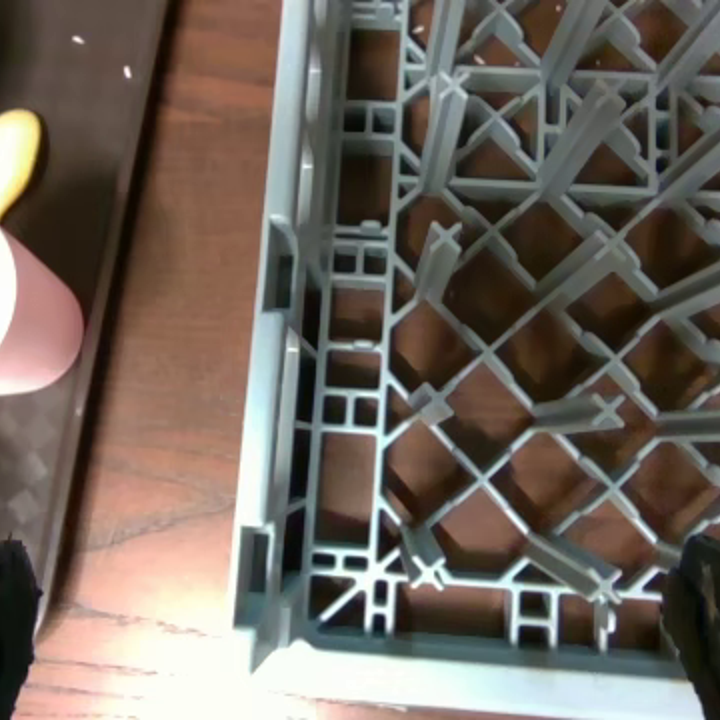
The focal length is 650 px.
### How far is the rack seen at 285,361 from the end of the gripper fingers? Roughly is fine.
About 118 mm.

